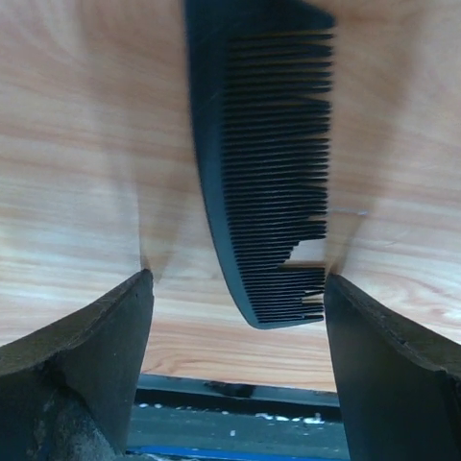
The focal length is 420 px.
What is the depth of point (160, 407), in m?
0.23
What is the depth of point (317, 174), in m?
0.12
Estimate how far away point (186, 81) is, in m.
0.10
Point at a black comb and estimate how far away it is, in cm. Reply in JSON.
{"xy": [259, 52], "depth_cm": 9.3}
